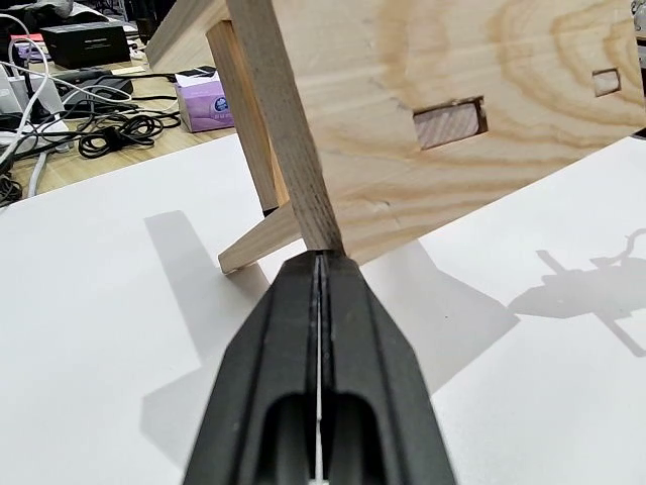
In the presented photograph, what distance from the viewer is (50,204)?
37.4 cm

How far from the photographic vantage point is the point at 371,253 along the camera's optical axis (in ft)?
0.327

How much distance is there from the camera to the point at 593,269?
330 mm

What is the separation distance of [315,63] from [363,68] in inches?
0.61

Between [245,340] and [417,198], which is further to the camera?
[417,198]

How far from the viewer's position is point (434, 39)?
0.100 metres

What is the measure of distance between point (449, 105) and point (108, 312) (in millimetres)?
293

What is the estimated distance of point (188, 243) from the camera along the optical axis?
336mm

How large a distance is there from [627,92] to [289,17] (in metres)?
0.167

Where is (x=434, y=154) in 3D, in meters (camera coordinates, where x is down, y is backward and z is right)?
(-0.033, -0.104, 0.039)

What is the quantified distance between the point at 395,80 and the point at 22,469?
284mm

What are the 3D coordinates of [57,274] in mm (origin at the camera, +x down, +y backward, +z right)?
(24, -291, -251)

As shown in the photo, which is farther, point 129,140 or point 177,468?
point 129,140

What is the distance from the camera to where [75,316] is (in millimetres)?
257

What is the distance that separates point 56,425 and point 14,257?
203 millimetres

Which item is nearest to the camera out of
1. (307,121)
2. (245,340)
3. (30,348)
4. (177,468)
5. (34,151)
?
(245,340)

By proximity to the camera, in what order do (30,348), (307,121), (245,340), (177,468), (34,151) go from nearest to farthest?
1. (245,340)
2. (307,121)
3. (177,468)
4. (30,348)
5. (34,151)

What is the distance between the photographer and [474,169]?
11.3 cm

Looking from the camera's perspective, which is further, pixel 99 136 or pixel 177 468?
pixel 99 136

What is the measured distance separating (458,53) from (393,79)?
0.029m

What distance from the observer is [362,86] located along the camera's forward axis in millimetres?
92

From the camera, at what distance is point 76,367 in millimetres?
224

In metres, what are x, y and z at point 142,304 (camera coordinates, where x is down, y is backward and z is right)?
(0.049, -0.270, -0.157)
